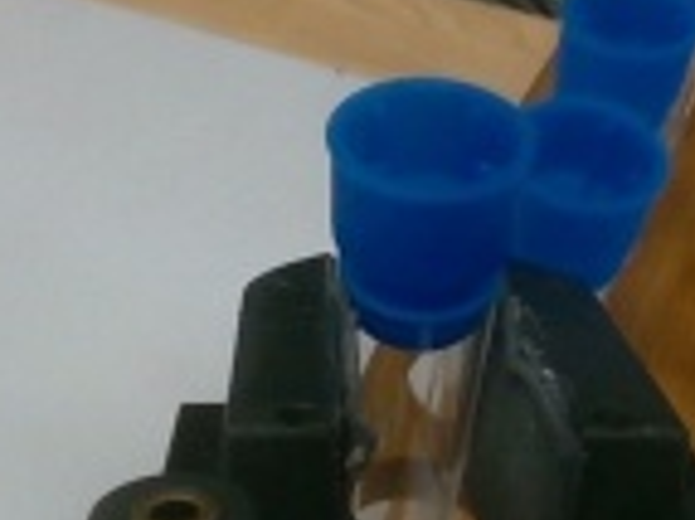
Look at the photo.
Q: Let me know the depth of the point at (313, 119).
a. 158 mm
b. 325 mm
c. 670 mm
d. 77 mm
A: b. 325 mm
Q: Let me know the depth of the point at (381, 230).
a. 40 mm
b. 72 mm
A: b. 72 mm
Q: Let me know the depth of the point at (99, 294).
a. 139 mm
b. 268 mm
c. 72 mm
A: b. 268 mm
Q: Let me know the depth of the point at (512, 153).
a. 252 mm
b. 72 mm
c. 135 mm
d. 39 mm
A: b. 72 mm
